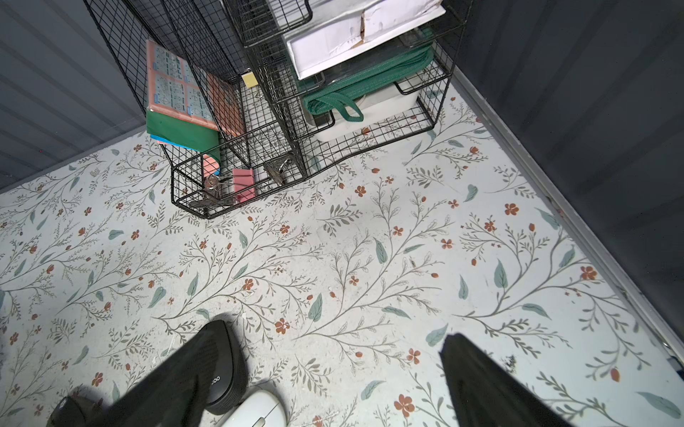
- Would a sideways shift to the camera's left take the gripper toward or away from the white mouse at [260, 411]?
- toward
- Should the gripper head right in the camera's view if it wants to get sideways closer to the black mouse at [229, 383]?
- no
